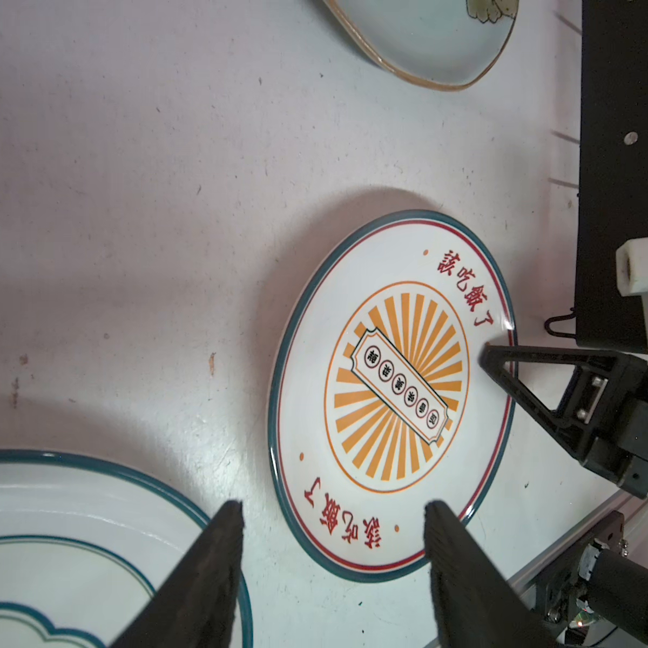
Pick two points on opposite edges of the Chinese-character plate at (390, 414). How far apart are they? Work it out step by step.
Actual size ≈ 19.9 cm
Edges: (382, 580), (400, 212)
Apparent size = √((400 − 382)² + (580 − 212)²) = 368 px
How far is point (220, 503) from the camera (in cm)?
17.0
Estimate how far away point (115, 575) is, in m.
0.142
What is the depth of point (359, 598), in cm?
22.4
